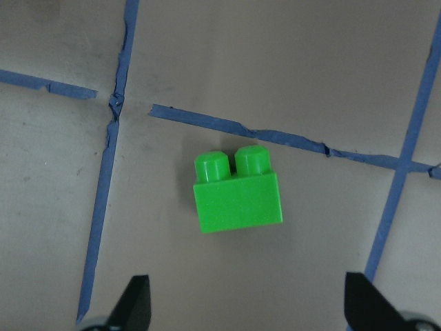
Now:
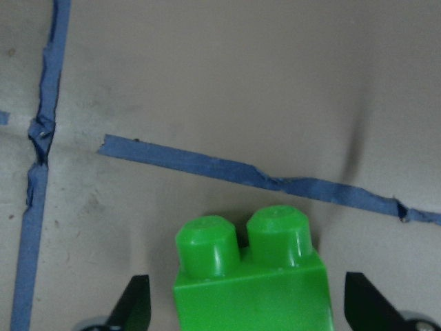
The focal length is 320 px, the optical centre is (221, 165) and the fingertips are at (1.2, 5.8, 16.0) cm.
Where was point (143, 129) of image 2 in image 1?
[175, 101]
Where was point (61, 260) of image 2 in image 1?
[125, 180]
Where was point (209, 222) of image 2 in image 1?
[213, 153]
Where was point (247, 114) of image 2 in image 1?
[236, 92]
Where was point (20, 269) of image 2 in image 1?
[99, 185]
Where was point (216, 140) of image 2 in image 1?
[217, 107]
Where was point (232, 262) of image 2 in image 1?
[226, 174]
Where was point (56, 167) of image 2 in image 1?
[124, 123]
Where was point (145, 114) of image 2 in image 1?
[176, 92]
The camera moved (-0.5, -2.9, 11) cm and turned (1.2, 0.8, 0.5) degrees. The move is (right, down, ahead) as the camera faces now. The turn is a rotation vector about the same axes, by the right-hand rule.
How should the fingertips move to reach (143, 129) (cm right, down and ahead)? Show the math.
In image 1: (175, 101)
Lens distortion: small
With the camera's turn undone = (175, 101) rotated by (-1.2, -0.8, -0.5) degrees = (170, 108)
Parallax in x = 170 - 143 = 27 px
Pixels from centre = 170 - 221 = -51 px
Depth = (focal length · move right - pixels from centre · move ahead) / parallax = (320 · (-0.5) - (-51) · 11) / 27 = (-160 - (-561)) / 27 = 401 / 27 = 14.9 cm
Right of the camera = (x - centre x) · depth / focal length = (143 - 221) · 14.9 / 320 = -3.6 cm
Down from the camera = (y - centre y) · depth / focal length = (129 - 165) · 14.9 / 320 = -1.7 cm
From the fingertips = (right, down, depth) - fingertips = (-3.6, -1.7, 14.9) - (1.2, 5.8, 16.0) = (-4.8, -7.5, -1.1) cm
Would the fingertips close on that exact spot? no
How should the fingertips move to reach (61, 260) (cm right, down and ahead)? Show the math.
In image 1: (125, 180)
Lens distortion: small
With the camera's turn undone = (125, 180) rotated by (-1.2, -0.8, -0.5) degrees = (120, 188)
Parallax in y = 188 - 260 = -72 px
Pixels from centre = 188 - 165 = 23 px
Depth = (focal length · move down - pixels from centre · move ahead) / parallax = (320 · (-2.9) - 23 · 11) / (-72) = (-928 - 253) / (-72) = -1181 / (-72) = 16.4 cm
Right of the camera = (x - centre x) · depth / focal length = (61 - 221) · 16.4 / 320 = -8.2 cm
Down from the camera = (y - centre y) · depth / focal length = (260 - 165) · 16.4 / 320 = 4.9 cm
From the fingertips = (right, down, depth) - fingertips = (-8.2, 4.9, 16.4) - (1.2, 5.8, 16.0) = (-9.4, -0.9, 0.4) cm
Would the fingertips close on that exact spot? no
